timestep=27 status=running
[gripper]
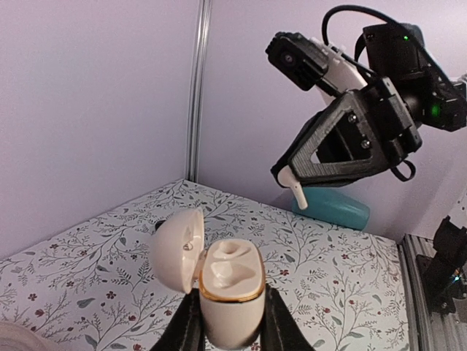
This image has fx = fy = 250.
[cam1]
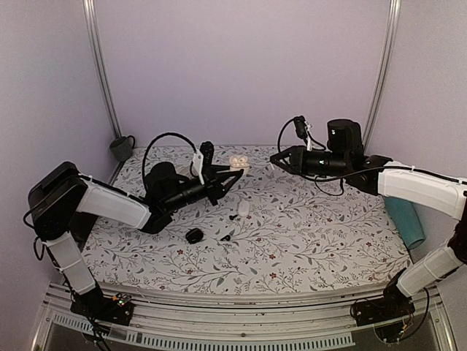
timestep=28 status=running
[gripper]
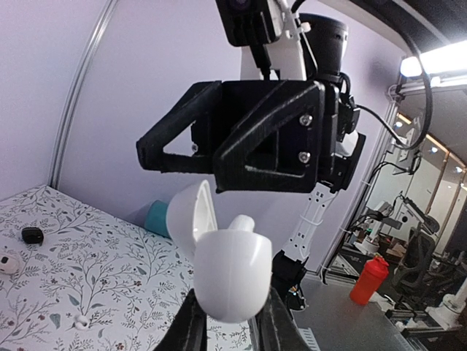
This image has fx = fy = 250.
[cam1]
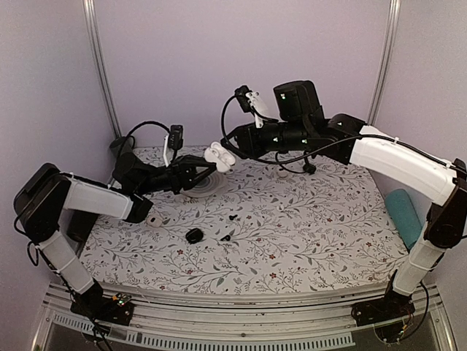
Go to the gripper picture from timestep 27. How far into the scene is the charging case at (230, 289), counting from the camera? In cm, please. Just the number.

7.0

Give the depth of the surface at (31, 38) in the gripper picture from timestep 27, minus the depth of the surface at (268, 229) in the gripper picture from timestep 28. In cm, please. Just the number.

-50.8

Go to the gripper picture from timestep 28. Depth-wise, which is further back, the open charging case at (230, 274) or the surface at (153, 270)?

surface at (153, 270)

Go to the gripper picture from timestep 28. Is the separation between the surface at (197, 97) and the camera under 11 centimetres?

no

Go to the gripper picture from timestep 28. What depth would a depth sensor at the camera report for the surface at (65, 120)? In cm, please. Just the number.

68.5

